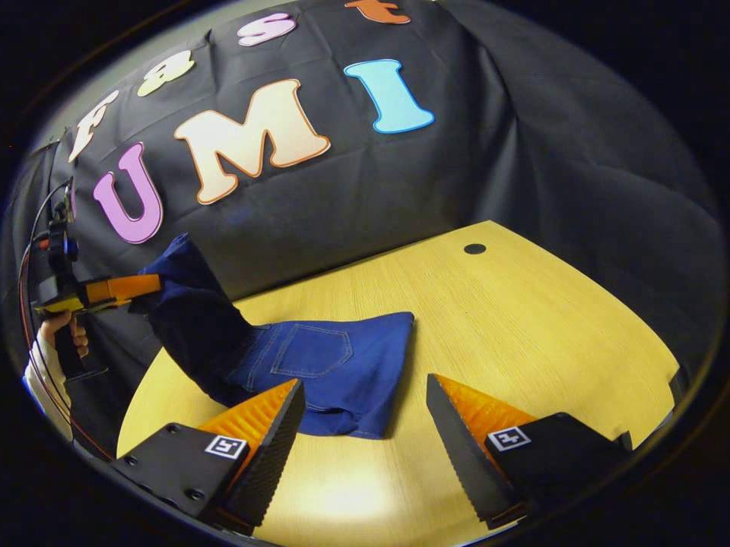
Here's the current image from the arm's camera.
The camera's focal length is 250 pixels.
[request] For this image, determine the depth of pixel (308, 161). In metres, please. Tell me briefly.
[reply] 0.539 m, roughly.
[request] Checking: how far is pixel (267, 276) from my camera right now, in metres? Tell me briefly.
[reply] It's 0.676 m away.
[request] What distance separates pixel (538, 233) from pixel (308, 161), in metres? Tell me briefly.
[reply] Approximately 0.868 m.
